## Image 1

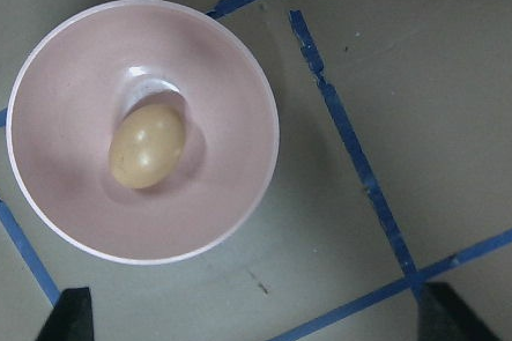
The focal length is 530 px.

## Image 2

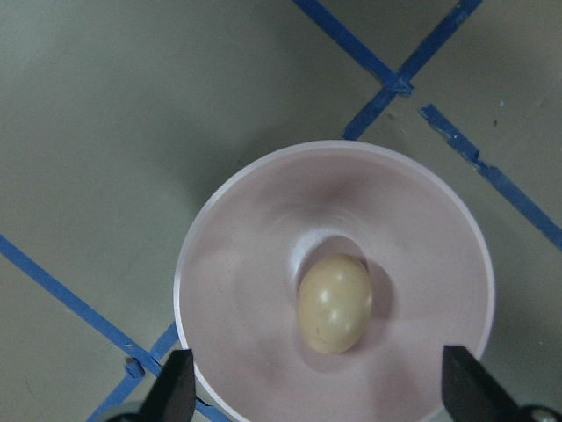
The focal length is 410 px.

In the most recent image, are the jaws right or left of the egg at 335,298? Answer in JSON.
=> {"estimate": "left"}
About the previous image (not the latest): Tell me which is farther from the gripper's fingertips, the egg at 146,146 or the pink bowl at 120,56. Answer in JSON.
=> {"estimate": "pink bowl"}
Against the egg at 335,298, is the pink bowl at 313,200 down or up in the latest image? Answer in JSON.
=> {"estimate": "up"}
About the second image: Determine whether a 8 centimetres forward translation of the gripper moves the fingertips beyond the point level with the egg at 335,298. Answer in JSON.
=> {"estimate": true}
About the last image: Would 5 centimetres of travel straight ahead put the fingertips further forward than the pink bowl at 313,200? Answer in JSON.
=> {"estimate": false}
